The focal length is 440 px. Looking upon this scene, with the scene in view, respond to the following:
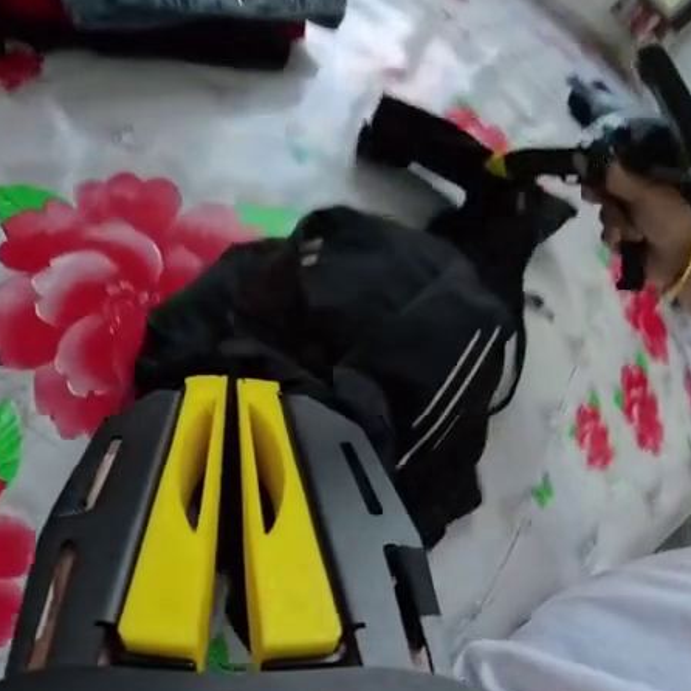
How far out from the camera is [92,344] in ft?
0.79

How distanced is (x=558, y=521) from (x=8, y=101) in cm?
63.1

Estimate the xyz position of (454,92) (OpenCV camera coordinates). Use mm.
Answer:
(189, -396, 633)

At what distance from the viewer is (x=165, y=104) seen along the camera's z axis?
34.2 cm

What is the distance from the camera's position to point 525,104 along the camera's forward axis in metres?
0.78

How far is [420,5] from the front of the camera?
79.0cm

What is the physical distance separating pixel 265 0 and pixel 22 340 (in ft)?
1.29

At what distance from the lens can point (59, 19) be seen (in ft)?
0.94

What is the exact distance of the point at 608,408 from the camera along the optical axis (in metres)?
0.51

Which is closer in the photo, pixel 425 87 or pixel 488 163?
pixel 488 163

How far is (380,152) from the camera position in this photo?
43.6cm

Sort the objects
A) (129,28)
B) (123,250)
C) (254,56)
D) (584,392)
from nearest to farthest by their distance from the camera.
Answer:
1. (123,250)
2. (129,28)
3. (254,56)
4. (584,392)

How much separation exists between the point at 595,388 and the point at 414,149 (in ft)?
1.14

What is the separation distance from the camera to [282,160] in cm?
38.0

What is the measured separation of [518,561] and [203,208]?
39.2 cm

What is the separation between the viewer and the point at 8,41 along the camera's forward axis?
0.935 ft

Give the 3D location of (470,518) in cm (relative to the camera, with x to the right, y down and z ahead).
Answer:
(10.6, 13.5, 33.4)

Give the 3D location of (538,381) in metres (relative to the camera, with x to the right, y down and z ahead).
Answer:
(0.205, 0.035, 0.446)

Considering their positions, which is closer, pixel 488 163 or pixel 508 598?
pixel 508 598

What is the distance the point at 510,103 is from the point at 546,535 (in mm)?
728

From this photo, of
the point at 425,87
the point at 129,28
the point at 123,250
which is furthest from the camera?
the point at 425,87

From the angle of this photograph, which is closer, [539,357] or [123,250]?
[123,250]

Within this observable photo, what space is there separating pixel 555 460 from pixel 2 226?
52.2cm
